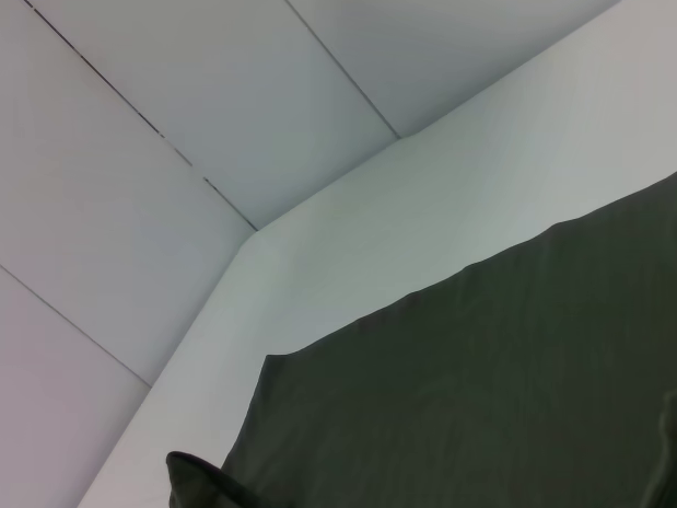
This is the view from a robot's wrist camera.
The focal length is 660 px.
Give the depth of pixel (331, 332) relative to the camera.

About 713 millimetres.

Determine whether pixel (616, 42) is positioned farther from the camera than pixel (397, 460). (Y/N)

Y.

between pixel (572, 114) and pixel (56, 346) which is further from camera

Pixel (56, 346).

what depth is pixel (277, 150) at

About 1154 millimetres.

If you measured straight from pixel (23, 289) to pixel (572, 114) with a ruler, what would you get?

About 768 millimetres.

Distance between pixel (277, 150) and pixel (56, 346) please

About 471 millimetres.

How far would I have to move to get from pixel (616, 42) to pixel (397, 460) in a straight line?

About 541 millimetres.

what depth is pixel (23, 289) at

About 961 millimetres.

